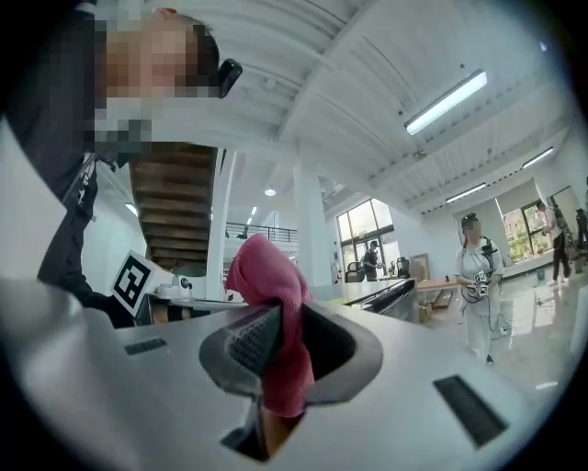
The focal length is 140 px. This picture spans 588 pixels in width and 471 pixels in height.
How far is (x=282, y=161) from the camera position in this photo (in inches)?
66.99

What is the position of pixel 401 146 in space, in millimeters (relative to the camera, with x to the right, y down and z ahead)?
(1705, -1346, 1617)

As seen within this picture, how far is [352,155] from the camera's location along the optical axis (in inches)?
75.98

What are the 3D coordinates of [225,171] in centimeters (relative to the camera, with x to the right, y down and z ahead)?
(-71.8, -66.5, 134.3)

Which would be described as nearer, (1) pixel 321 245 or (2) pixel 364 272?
(1) pixel 321 245

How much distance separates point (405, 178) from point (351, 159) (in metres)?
1.45

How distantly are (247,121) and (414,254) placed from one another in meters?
6.18

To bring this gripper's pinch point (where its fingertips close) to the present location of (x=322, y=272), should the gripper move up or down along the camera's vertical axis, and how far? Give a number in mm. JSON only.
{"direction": "down", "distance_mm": 315}

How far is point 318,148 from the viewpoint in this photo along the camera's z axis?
1.81 metres

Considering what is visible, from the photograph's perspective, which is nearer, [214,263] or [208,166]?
[214,263]

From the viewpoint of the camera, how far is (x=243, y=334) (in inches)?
2.41

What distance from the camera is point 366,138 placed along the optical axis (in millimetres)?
1587

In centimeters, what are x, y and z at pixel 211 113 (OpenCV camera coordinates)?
(-90.0, -134.0, 113.5)

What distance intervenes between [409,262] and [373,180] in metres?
3.82

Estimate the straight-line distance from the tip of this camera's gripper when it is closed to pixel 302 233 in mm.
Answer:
1353

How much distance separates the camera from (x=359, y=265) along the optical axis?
2333mm

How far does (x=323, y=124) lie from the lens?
4.721ft

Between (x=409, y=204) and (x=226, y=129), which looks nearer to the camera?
(x=226, y=129)

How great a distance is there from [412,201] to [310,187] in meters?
3.57

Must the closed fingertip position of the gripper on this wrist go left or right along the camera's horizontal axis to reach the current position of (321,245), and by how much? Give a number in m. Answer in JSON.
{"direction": "right", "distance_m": 0.288}

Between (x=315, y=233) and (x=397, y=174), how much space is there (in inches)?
77.38

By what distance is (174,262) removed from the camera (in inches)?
89.85

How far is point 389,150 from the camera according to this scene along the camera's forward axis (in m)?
1.73

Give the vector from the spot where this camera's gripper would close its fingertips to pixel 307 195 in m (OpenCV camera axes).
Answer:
(0.168, -0.456, 1.340)

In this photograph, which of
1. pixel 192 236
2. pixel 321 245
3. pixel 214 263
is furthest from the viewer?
pixel 192 236

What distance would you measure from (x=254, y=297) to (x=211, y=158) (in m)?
2.05

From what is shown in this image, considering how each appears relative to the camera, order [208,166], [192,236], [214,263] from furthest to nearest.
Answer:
[192,236] → [208,166] → [214,263]
